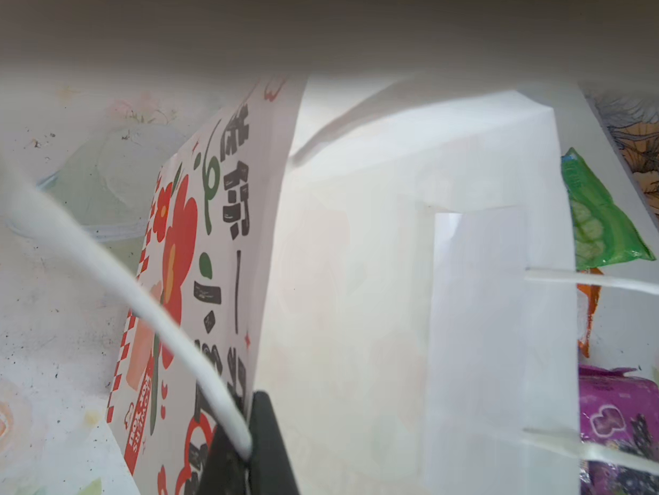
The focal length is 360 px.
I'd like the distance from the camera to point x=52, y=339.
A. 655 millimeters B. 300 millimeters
B.
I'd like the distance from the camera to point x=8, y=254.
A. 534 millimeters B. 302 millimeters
B.
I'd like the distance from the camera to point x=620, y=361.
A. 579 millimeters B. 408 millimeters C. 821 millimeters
A.
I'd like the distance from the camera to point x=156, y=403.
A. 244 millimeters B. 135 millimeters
B.
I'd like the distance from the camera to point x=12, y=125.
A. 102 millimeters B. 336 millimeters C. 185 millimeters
B.
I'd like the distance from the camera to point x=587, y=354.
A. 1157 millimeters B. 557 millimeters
B.
